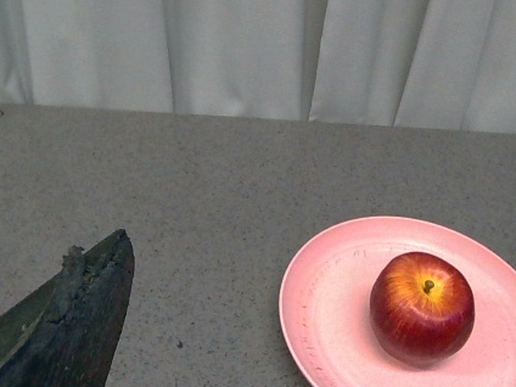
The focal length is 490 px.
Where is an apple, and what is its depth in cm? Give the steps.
Location: (421, 313)
Endpoints: (422, 252), (422, 366)
Size in pixels = 366 - 252 = 114 px
True size: about 8.4 cm
Distance = focal length * true size / size in pixels = 490 * 8.4 / 114 = 36.1 cm
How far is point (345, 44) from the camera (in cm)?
63.9
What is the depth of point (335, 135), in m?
0.679
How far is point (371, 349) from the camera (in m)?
0.390
